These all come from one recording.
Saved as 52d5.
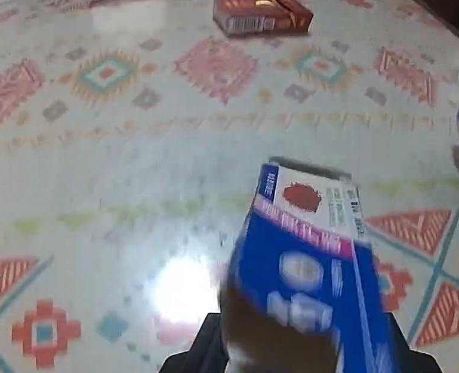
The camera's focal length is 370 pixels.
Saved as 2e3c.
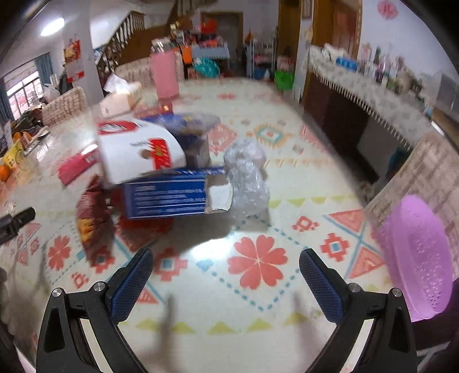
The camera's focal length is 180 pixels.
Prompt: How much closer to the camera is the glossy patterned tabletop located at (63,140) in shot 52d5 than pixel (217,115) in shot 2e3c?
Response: 10.7 cm

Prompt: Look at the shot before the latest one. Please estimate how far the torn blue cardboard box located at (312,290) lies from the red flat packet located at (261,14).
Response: 30.6 cm

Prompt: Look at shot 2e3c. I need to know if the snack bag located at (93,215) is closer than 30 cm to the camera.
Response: Yes

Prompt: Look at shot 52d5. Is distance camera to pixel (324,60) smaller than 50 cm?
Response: Yes

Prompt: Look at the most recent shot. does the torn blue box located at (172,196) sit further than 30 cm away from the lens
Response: No

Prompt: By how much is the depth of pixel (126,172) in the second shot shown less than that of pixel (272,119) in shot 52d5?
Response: 14.3 cm

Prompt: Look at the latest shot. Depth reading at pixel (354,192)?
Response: 20.1 cm

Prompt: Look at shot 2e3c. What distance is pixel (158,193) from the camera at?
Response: 13.2 cm

